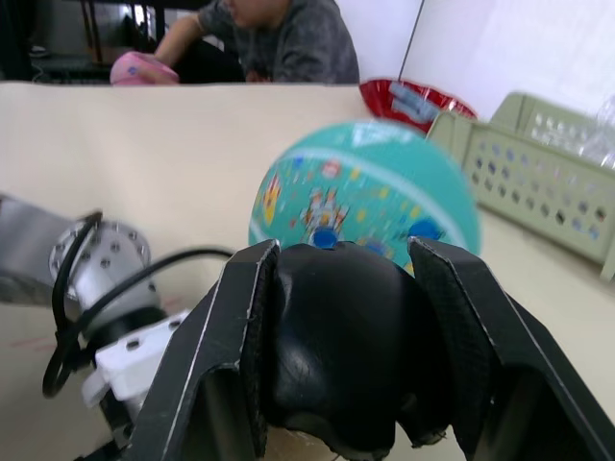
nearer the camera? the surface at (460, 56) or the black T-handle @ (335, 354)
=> black T-handle @ (335, 354)
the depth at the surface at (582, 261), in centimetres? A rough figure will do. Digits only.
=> 45
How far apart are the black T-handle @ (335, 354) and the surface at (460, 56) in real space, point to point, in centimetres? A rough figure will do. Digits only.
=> 95
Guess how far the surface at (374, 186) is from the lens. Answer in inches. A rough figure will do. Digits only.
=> 9
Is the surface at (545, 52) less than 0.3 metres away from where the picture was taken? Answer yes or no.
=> No
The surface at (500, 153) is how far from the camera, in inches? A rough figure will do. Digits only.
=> 18
